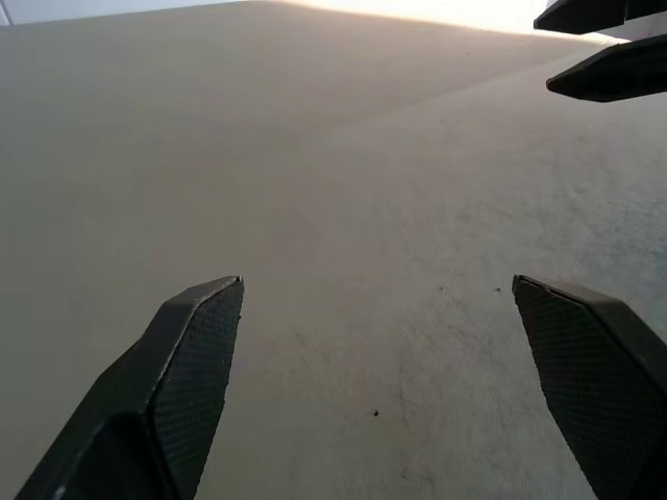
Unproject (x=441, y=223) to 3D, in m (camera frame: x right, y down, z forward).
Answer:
(0.060, -0.017, 0.229)

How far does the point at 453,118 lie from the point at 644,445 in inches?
12.56

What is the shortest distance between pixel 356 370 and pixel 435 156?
0.187 metres

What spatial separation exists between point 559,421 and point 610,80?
6.78 inches

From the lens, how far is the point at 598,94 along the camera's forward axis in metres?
0.195

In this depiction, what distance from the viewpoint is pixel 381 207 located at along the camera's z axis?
23.6 cm

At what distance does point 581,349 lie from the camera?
7.6 cm

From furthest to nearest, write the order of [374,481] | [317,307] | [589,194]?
[589,194] > [317,307] > [374,481]

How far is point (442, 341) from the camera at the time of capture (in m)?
0.163

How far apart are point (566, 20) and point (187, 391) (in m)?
0.264

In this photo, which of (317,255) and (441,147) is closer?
(317,255)

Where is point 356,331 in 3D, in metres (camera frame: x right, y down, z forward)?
(0.010, 0.032, 0.166)

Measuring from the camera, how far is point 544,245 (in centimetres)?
21.7

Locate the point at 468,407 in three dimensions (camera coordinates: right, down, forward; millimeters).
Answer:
(46, 53, 140)

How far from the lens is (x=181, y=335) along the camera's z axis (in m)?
0.067

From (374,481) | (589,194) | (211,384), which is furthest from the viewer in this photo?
(589,194)

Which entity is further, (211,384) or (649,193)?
(649,193)

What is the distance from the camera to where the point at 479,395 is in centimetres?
14.4

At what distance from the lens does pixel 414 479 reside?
120mm

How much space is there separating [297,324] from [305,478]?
0.061 m

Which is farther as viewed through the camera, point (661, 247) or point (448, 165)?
point (448, 165)

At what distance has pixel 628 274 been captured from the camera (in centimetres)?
20.1

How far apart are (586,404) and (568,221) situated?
0.620 feet
